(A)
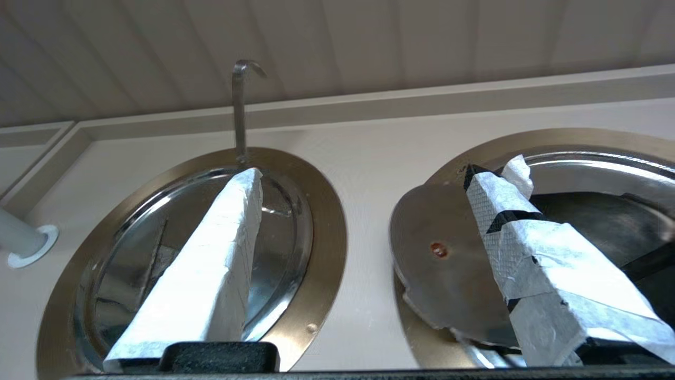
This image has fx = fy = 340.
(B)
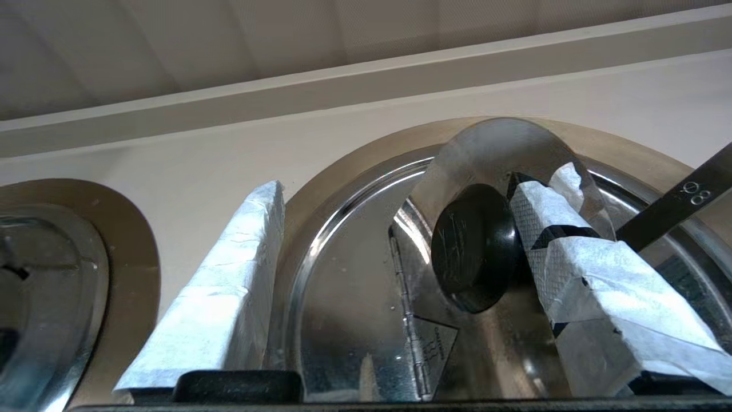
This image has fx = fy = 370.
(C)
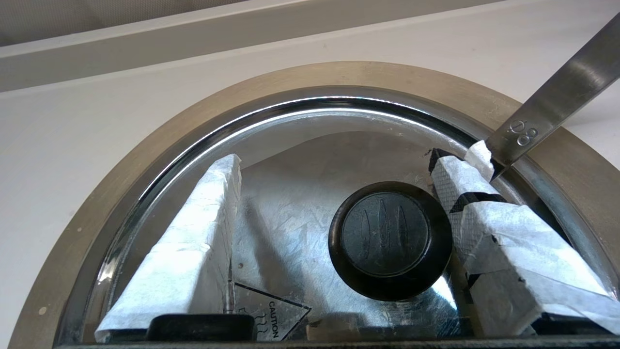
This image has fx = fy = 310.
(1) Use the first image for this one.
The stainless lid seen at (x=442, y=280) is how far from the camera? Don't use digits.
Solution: Twenty-five centimetres.
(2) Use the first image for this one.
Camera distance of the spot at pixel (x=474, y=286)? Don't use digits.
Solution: Twenty-five centimetres.
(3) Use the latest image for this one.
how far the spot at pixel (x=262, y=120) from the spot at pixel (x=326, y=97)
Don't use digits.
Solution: Four centimetres.
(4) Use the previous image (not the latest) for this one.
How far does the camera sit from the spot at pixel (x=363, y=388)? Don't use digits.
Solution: Seventeen centimetres.
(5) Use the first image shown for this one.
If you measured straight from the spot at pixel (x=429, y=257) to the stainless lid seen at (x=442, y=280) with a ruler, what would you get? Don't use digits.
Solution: Two centimetres.
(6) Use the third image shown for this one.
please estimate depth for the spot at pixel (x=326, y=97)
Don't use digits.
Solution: Nineteen centimetres.
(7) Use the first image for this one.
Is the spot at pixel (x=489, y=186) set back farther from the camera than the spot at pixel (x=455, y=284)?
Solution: No.
